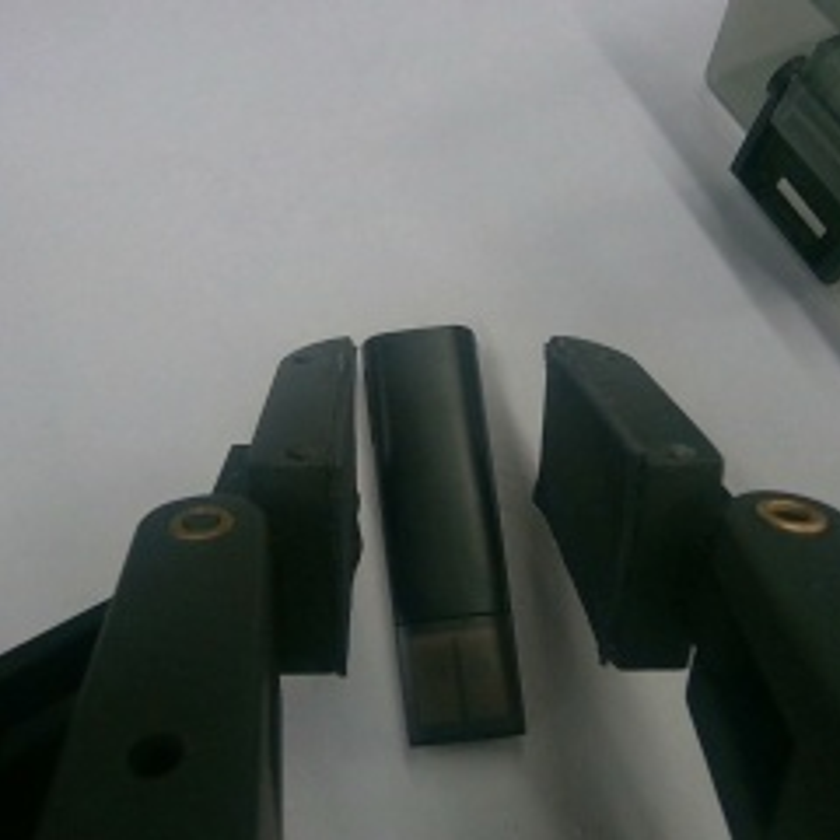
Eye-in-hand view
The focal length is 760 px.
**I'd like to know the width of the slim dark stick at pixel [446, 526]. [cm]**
1.5

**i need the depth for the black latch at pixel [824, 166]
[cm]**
11.3

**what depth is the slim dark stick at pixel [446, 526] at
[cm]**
10.1

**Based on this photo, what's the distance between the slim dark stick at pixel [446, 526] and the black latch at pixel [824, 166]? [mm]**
79

